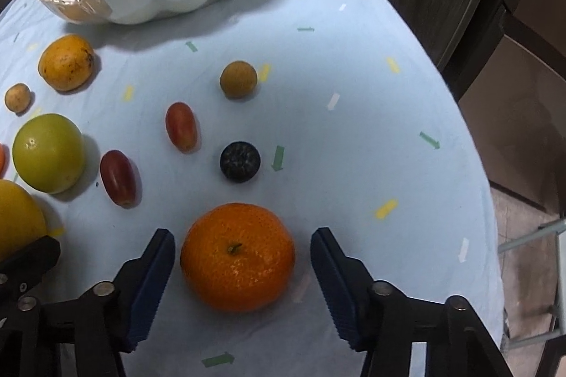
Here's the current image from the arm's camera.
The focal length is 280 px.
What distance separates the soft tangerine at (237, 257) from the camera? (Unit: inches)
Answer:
About 3.8 in.
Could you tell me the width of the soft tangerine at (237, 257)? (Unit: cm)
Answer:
About 4.5 cm.
